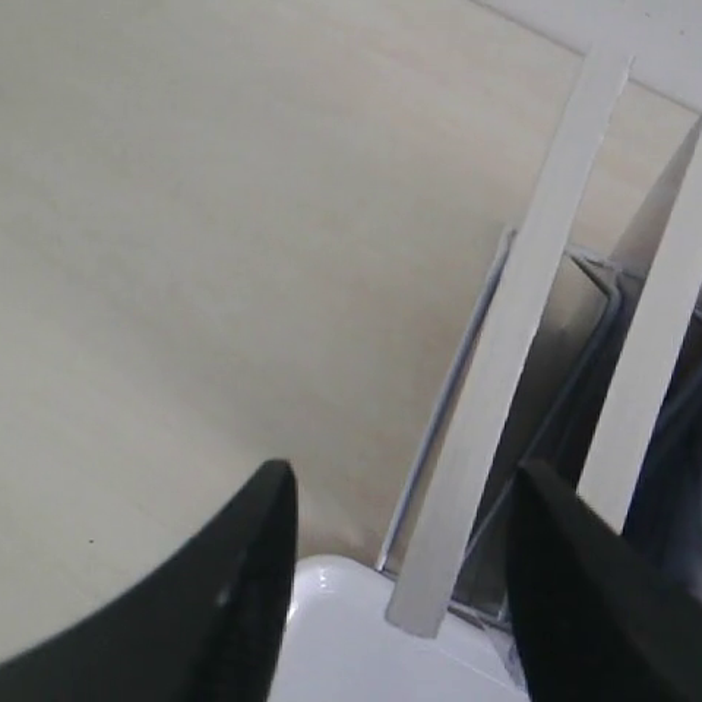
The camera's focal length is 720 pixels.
Input: Move the end effector until it points at the shallow white plastic tray at <370, 644> — how far in each direction, sideways and vertical?
Output: Move the gripper 1.7 centimetres to the left and 18.3 centimetres down.
Input: tcp to the shallow white plastic tray at <370, 644> along the approach axis, how far
Output: 15.9 centimetres or so.
